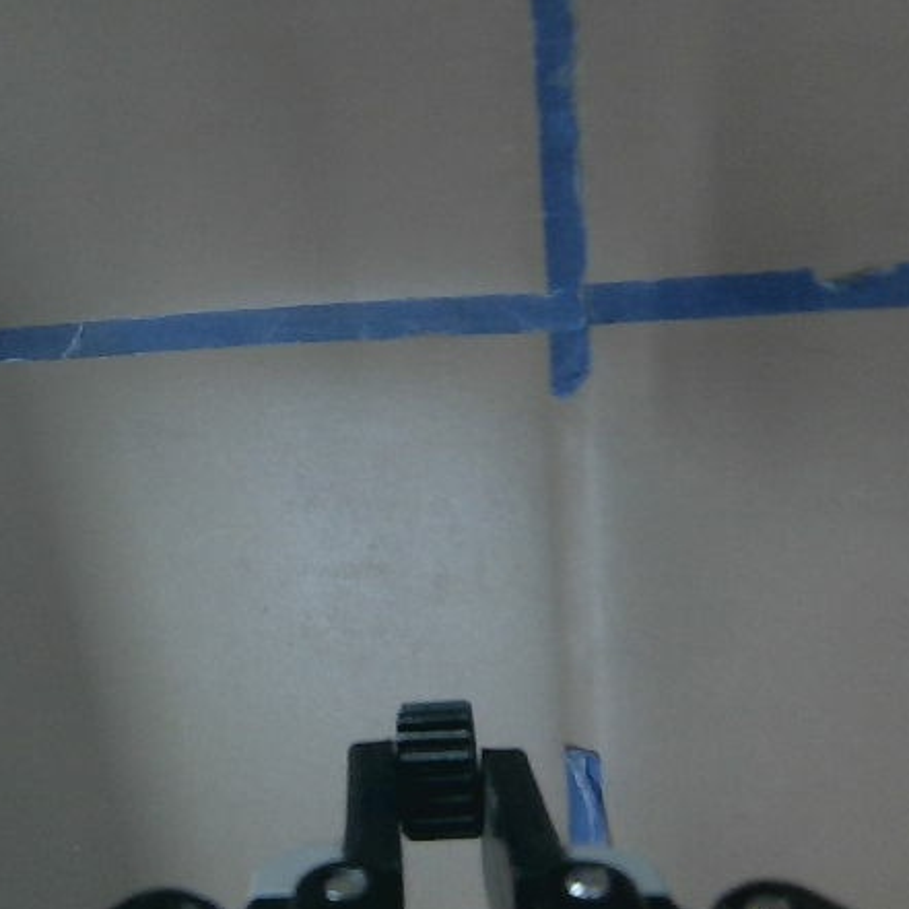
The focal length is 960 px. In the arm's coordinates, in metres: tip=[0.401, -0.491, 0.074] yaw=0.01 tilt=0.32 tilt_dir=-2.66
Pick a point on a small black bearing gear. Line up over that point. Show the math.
Small black bearing gear: pixel (433, 761)
Spot straight below the gripper: (508, 613)
Gap right in the image ~ 0.002 m
Gap up in the image ~ 0.017 m (as if seen from straight overhead; perspective puts the point's pixel below the landing spot)
Image right, in the arm's axes = (cos(yaw), sin(yaw)) = (cos(0.01), sin(0.01)) = (1.000, 0.010)
Image up, in the arm's axes = (-sin(yaw), cos(yaw)) = (-0.010, 1.000)
Move = gap right * image right + gap up * image up = 0.002 * (1.000, 0.010) + 0.017 * (-0.010, 1.000) = (0.002, 0.017) m
Target = tip + move = (0.401, -0.491) + (0.002, 0.017) = (0.403, -0.474) m
Distance to move = sqrt(0.002**2 + 0.017**2) = 0.017 m
Lined up to begin with (within 0.02 m)? 0.017 < 0.02, so yes
